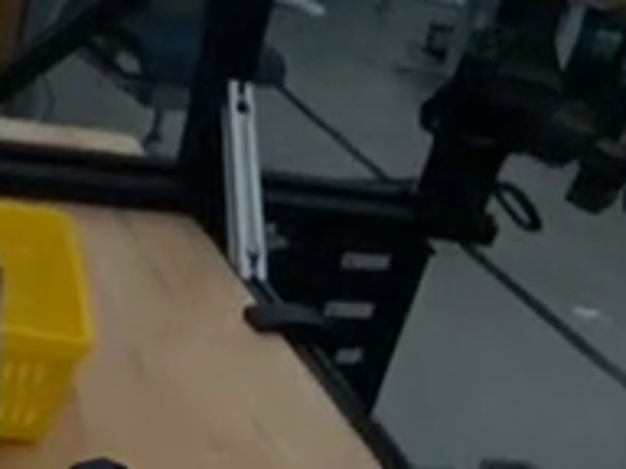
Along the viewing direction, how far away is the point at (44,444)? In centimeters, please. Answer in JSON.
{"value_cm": 49.7}
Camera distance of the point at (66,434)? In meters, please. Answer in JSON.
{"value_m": 0.509}
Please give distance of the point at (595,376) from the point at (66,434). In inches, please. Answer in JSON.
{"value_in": 104.9}
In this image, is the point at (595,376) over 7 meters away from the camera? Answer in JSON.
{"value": false}
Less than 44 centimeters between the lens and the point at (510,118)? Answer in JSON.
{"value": false}
